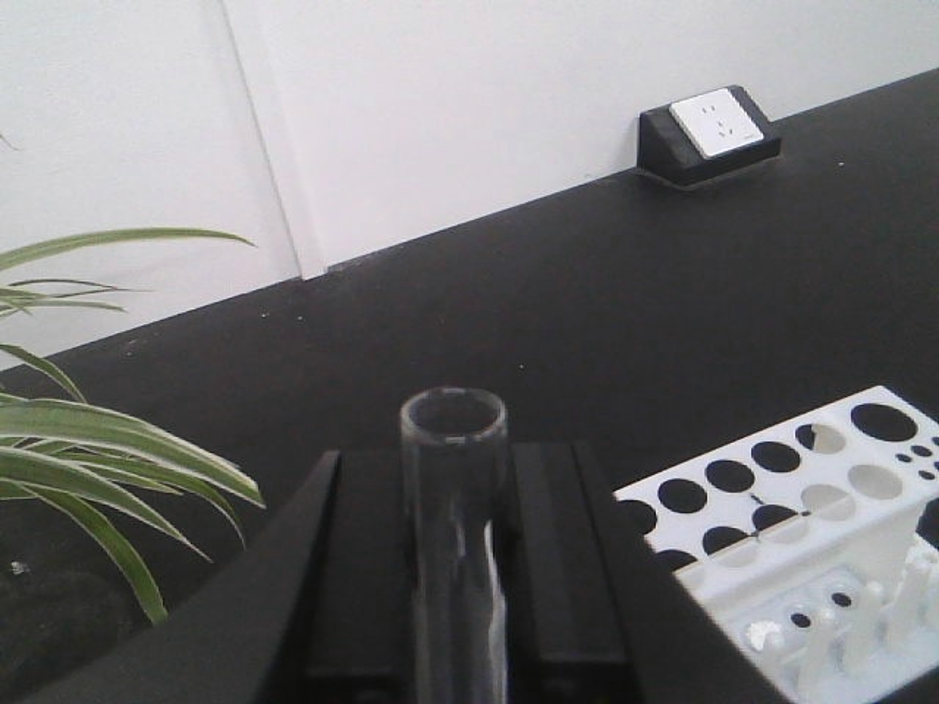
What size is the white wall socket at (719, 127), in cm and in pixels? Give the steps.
True size ≈ 8.3 cm
Endpoints: (696, 96), (735, 148)
Size in pixels = √((735 - 696)² + (148 - 96)²) = 65 px
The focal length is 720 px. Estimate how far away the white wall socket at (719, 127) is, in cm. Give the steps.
Depth = focal length × true size / size in pixels = 720 × 8.3 / 65 = 91.9 cm
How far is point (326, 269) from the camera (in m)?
0.790
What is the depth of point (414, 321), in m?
0.683
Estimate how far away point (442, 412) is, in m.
0.107
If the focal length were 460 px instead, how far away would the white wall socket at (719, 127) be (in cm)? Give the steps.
Depth = focal length × true size / size in pixels = 460 × 8.3 / 65 = 58.7 cm
